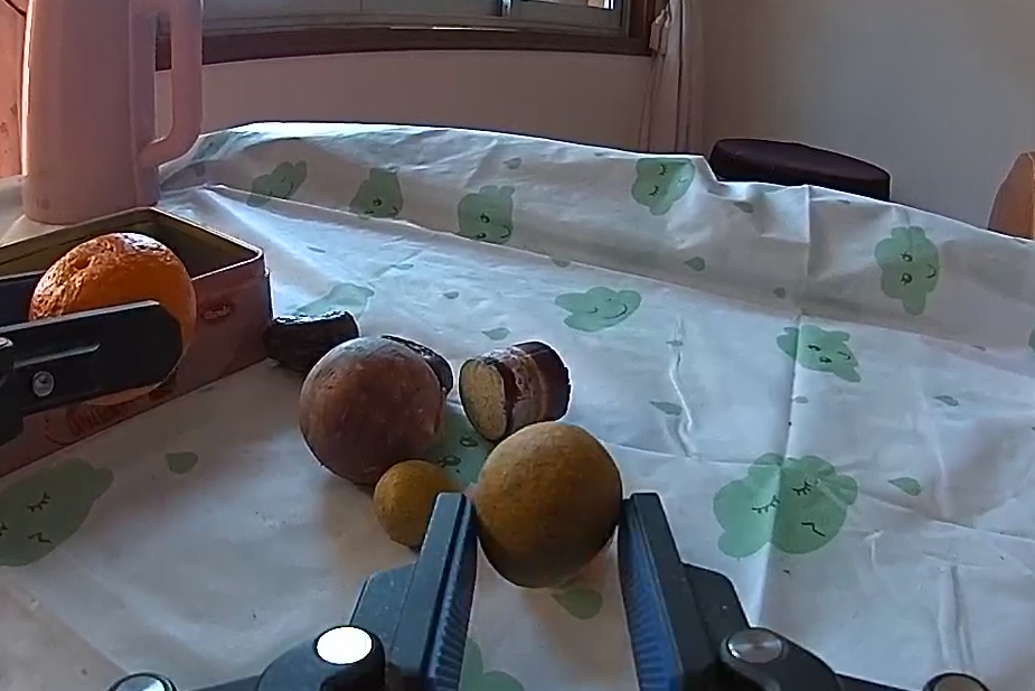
Would shifting the small orange @ column 113, row 269 a little to the right in the picture bring it closer to the large brown round fruit @ column 547, row 486 there?
A: no B: yes
B

If the small orange @ column 113, row 269 slid sideways at a constant speed, which way, right or left, would get it out of the photo later?
A: right B: left
A

Suppose the wrist-camera picture is spun 180 degrees. Of the small orange @ column 113, row 269 or the large brown round fruit @ column 547, row 486, which ends up closer to the image's bottom?
A: the small orange B: the large brown round fruit
A

